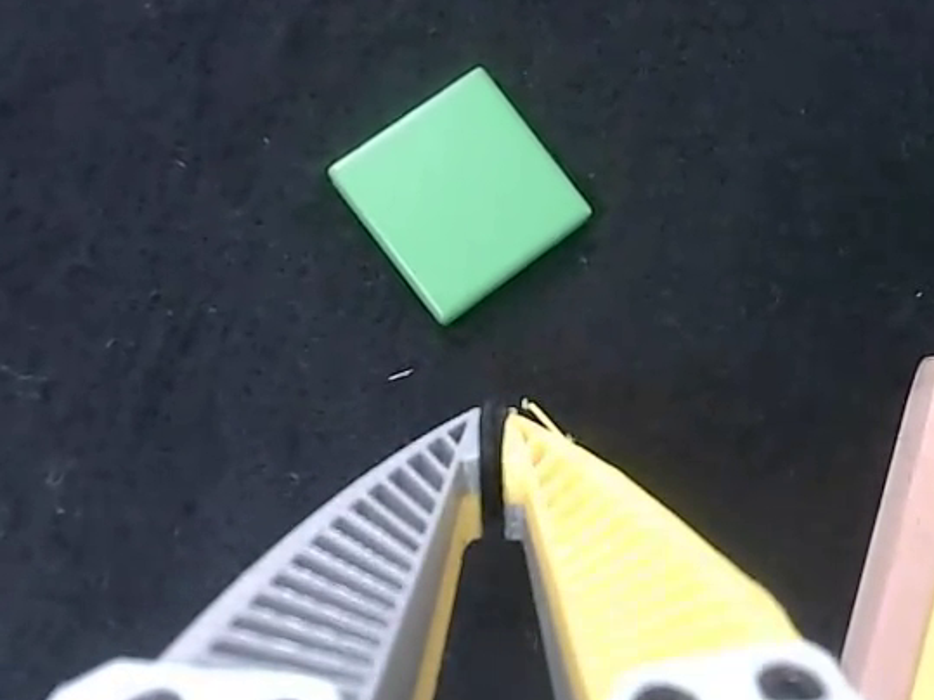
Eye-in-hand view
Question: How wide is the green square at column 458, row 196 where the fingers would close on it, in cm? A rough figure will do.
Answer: About 4 cm

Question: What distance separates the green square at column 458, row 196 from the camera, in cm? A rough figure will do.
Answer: About 14 cm

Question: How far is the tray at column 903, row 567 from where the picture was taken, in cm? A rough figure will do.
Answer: About 15 cm

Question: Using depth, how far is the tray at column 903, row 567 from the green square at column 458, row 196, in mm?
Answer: About 108 mm

